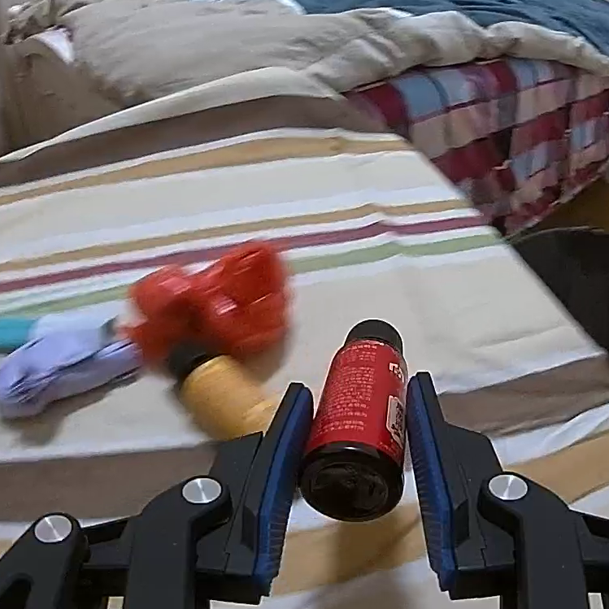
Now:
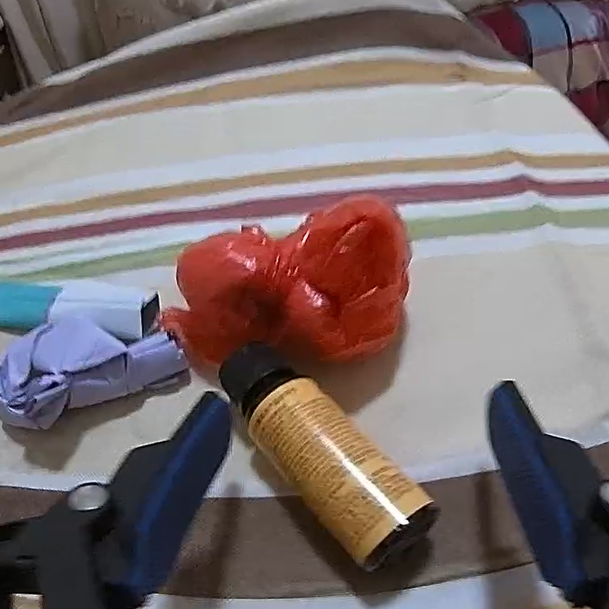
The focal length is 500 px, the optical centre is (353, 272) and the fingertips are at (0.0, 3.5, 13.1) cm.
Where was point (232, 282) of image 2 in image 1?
[168, 300]
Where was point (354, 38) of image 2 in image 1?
[253, 122]
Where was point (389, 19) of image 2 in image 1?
[280, 104]
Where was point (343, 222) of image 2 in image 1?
[242, 255]
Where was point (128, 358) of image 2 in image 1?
[95, 360]
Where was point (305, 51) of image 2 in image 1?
[216, 134]
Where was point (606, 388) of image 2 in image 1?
[444, 360]
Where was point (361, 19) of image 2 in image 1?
[257, 105]
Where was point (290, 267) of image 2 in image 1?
[209, 287]
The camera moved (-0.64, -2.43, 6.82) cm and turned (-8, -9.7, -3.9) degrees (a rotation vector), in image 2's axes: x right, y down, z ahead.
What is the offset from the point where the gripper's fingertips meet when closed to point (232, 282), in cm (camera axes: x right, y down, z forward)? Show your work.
In image 1: (168, 300)
Lens distortion: small
Corrected for the turn = (168, 300) rotated by (8, 9.7, 3.9) degrees = (260, 221)
Parallax in y = 221 - 282 = -61 px
Pixels from centre = 221 - 272 = -51 px
Depth = (focal length * move down - pixels from centre * move ahead) / parallax = (500 * (-2.43) - (-51) * 6.82) / (-61) = (-1215 - (-347.82)) / (-61) = -867.18 / (-61) = 14.2 cm
Right of the camera = (x - centre x) * depth / focal length = (232 - 353) * 14.2 / 500 = -3.4 cm
Down from the camera = (y - centre y) * depth / focal length = (282 - 272) * 14.2 / 500 = 0.3 cm
From the fingertips = (right, down, depth) - fingertips = (-3.4, 0.3, 14.2) - (0.0, 3.5, 13.1) = (-3.4, -3.2, 1.1) cm
Would closing now pinch that exact spot? no
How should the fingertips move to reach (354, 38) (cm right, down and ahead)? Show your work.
In image 1: (253, 122)
Lens distortion: too large to triangulate
Estimated depth ≈ 28.5 cm
Right of the camera ≈ 0.1 cm
Down from the camera ≈ -14.4 cm
From the fingertips = (right, down, depth) - fingertips = (0.1, -14.4, 28.5) - (0.0, 3.5, 13.1) = (0.1, -17.9, 15.4) cm
Would closing now pinch that exact spot? no
